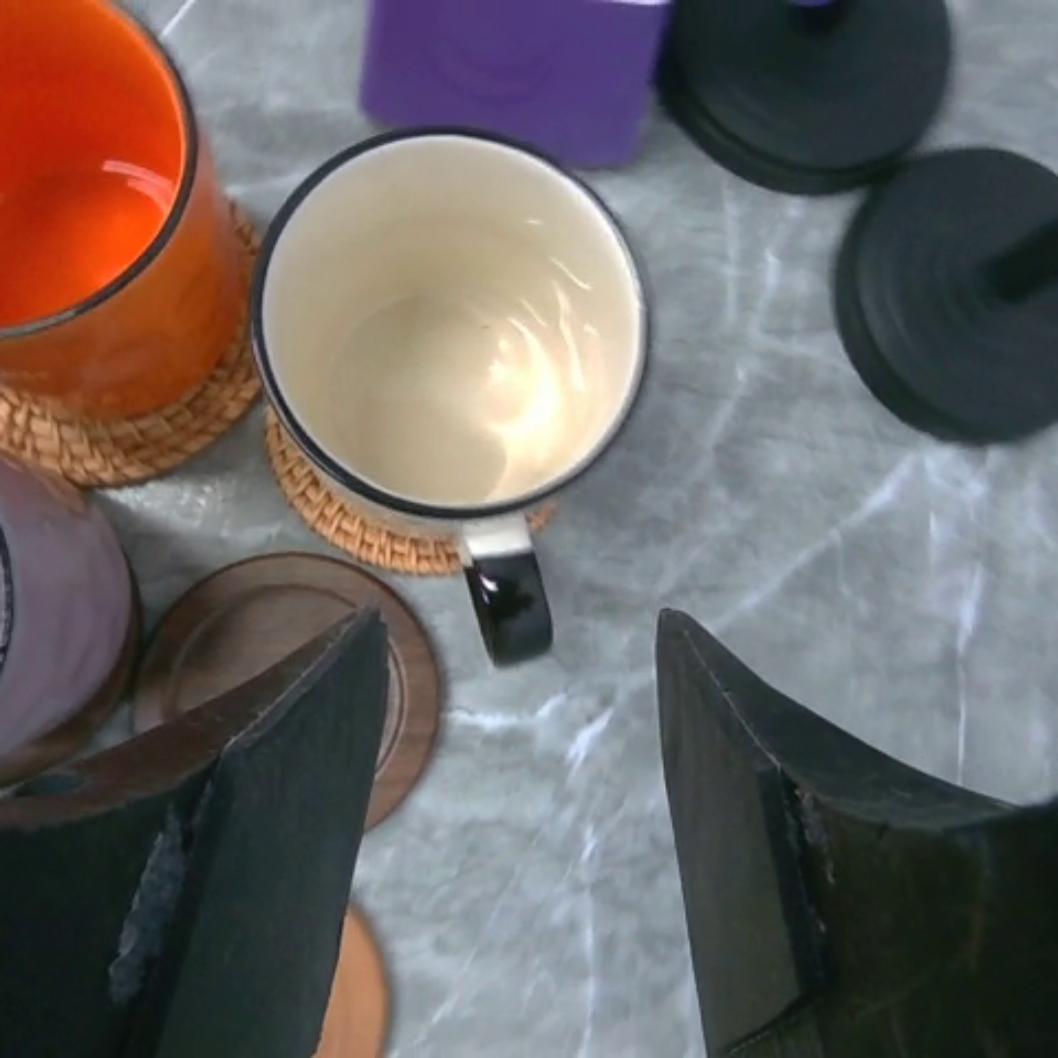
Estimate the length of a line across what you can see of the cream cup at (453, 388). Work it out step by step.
Actual size ~ 8.8 cm
Endpoints: (342, 492), (620, 235)
Size in pixels = sqrt((620 - 342)**2 + (492 - 235)**2) = 379 px
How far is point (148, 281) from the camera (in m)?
0.19
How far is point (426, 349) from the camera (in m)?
0.27
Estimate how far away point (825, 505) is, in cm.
30.1
